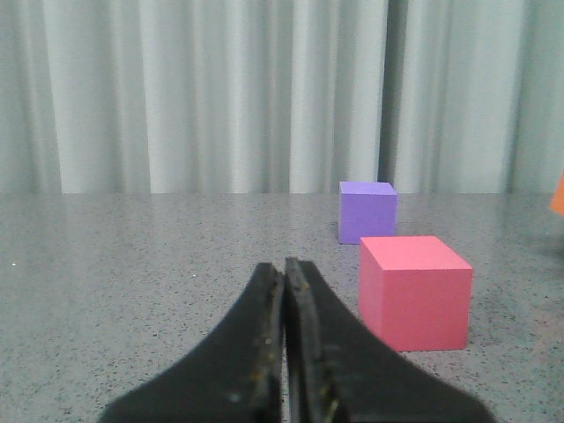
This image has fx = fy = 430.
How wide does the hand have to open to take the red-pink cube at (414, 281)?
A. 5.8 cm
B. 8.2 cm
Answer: B. 8.2 cm
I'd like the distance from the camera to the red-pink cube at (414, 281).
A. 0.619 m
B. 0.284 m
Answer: B. 0.284 m
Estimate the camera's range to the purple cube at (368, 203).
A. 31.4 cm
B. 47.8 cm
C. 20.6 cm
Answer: B. 47.8 cm
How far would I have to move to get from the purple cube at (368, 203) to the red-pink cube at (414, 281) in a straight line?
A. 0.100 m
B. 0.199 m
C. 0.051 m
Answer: B. 0.199 m
